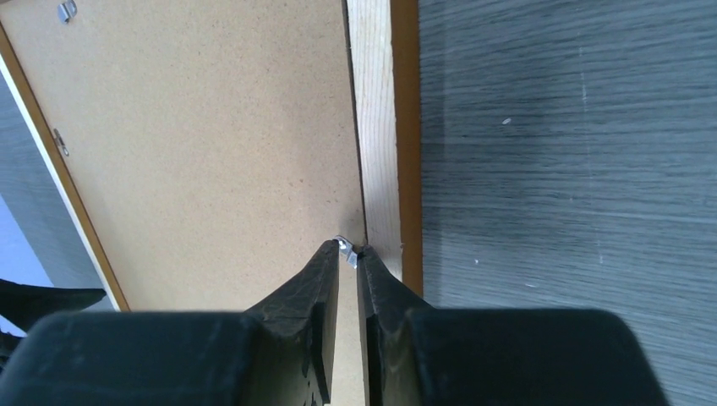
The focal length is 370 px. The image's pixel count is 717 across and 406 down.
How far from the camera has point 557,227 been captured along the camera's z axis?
0.416ft

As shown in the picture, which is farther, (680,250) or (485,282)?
(485,282)

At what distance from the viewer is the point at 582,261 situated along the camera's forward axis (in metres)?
0.13

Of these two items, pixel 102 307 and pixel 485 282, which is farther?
pixel 102 307

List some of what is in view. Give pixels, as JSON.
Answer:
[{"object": "clip", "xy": [345, 247]}]

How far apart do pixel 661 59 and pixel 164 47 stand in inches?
7.92

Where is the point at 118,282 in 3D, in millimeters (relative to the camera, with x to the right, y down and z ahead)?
(-236, 76, 363)

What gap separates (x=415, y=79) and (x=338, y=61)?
3.0 centimetres

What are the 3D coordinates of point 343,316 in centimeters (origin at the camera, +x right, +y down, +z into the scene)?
(-0.6, 5.9, 19.9)

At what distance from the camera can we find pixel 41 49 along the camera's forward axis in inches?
9.87

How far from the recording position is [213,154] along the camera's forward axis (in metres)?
0.20

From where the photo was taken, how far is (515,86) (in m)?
0.12

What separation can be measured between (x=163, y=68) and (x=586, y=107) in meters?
0.19

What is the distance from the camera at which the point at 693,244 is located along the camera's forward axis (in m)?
0.11

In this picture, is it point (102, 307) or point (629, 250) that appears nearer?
point (629, 250)

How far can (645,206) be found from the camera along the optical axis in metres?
0.11

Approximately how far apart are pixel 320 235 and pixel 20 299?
1.184 feet

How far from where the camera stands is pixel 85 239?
1.111 feet
